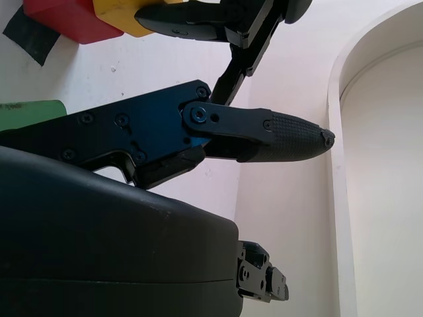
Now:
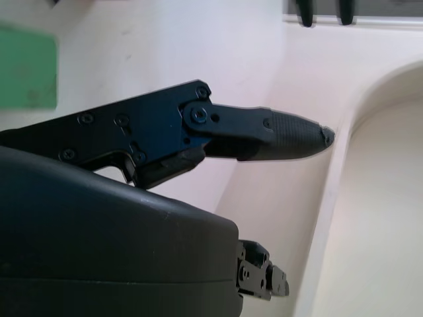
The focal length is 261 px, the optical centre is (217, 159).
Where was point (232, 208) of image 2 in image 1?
[247, 214]
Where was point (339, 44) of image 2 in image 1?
[304, 27]
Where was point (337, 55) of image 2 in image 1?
[305, 38]
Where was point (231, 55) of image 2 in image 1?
[210, 66]
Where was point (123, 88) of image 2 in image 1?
hidden
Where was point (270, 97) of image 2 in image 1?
[253, 95]
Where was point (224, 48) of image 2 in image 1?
[203, 61]
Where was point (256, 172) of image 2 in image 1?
[261, 171]
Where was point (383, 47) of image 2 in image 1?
[346, 20]
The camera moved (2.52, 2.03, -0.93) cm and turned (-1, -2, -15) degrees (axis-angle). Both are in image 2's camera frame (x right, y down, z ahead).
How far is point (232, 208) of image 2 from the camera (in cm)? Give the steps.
In image 1: (247, 214)
Lens distortion: small
With the camera's turn undone = (247, 214) rotated by (1, 2, 15) degrees = (241, 217)
Parallax in x = 241 − 232 = 9 px, too small to triangulate
Estimated depth ≈ 69.4 cm
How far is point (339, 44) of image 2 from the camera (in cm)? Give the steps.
In image 1: (304, 27)
Lens distortion: small
With the camera's turn undone = (304, 27) rotated by (1, 2, 15) degrees = (348, 48)
Parallax in x = 348 − 339 = 9 px, too small to triangulate
Estimated depth ≈ 95.0 cm
